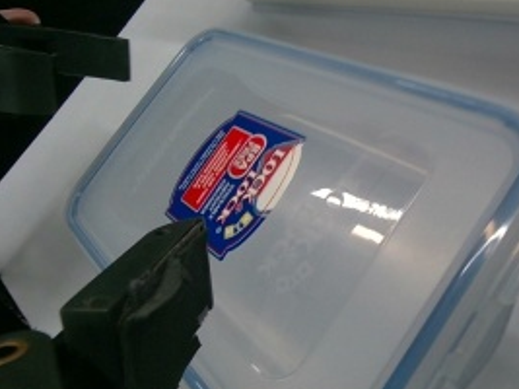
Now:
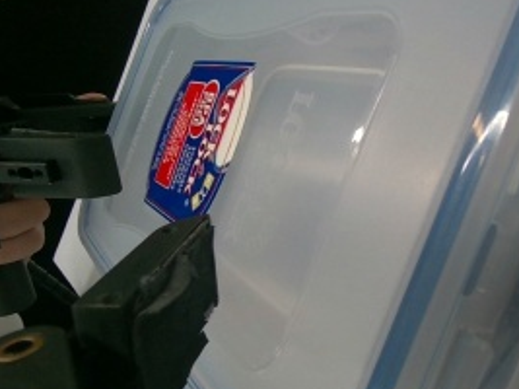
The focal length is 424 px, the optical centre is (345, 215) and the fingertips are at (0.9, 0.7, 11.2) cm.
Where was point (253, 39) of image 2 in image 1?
[305, 117]
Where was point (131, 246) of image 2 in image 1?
[126, 247]
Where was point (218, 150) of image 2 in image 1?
[260, 196]
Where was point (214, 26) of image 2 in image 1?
[264, 87]
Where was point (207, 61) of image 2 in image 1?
[254, 115]
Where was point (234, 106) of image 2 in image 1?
[280, 165]
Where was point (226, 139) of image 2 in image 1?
[269, 189]
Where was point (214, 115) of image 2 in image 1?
[259, 166]
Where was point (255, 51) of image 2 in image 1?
[306, 127]
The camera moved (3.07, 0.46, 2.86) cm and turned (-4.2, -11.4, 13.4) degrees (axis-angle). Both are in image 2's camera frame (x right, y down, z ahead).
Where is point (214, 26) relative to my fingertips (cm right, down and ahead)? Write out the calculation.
Same point in image 1: (264, 87)
Lens distortion: small
Without the rotation = (264, 87) rotated by (4.2, 11.4, -13.4) degrees = (317, 69)
Disparity in x = 317 − 214 = 103 px
Pixels from centre = 317 − 345 = -28 px
Depth = (focal length × move right − pixels from centre × move ahead) ÷ disparity = (424 × 3.07 − (-28) × 2.86) ÷ 103 = (1301.68 − (-80.08)) ÷ 103 = 1381.76 ÷ 103 = 13.4 cm
Right of the camera = (x − centre x) × depth ÷ focal length = (214 − 345) × 13.4 ÷ 424 = -4.1 cm
Down from the camera = (y − centre y) × depth ÷ focal length = (26 − 215) × 13.4 ÷ 424 = -6.0 cm
From the fingertips = (right, down, depth) − fingertips = (-4.1, -6.0, 13.4) − (0.9, 0.7, 11.2) = (-5.0, -6.7, 2.2) cm
Between the fingers? no
